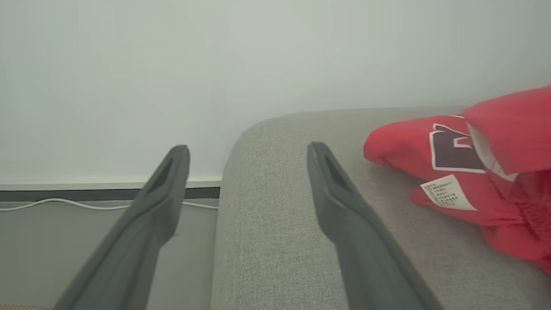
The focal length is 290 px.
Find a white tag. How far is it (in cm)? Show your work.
Position in the image: (442, 189)
Endpoints: (437, 204), (461, 189)
Size in the image = √((461 − 437)² + (204 − 189)²) = 28 px
Physical size ≈ 2.1 cm
Distance = focal length × physical size ÷ size in the image = 290 × 2.1 ÷ 28 = 21.8 cm
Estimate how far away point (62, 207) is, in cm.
78.7
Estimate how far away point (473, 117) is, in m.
0.213
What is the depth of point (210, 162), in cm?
73.7
